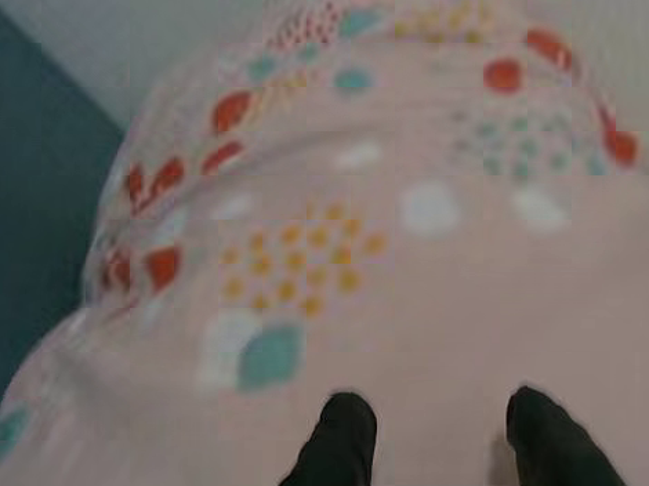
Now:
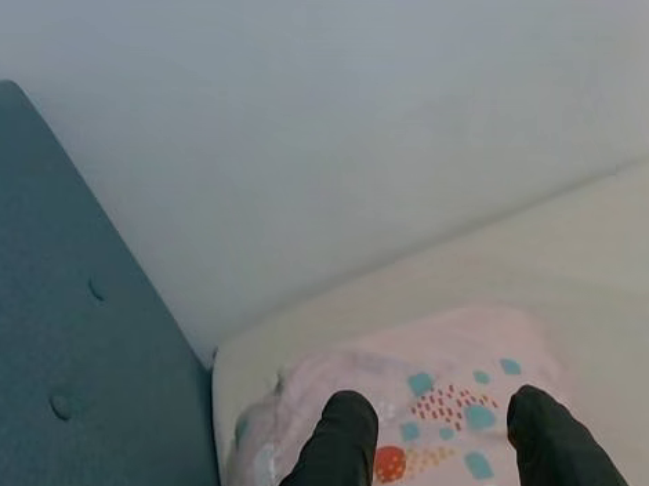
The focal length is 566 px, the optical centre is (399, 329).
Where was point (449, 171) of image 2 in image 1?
out of view
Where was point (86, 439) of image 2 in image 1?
out of view
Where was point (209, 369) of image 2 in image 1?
hidden
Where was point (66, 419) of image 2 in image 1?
out of view
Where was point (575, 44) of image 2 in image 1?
out of view
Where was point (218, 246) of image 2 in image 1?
out of view
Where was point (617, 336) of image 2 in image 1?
out of view
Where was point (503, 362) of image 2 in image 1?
out of view
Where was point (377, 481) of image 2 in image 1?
[213, 137]
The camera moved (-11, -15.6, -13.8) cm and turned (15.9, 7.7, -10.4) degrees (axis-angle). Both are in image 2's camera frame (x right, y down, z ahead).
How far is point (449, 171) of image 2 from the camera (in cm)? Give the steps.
Match in image 1: out of view, so can't triangulate
Depth ≈ 92.8 cm
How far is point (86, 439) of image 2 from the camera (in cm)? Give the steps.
Match in image 1: out of view, so can't triangulate
Depth ≈ 43.6 cm
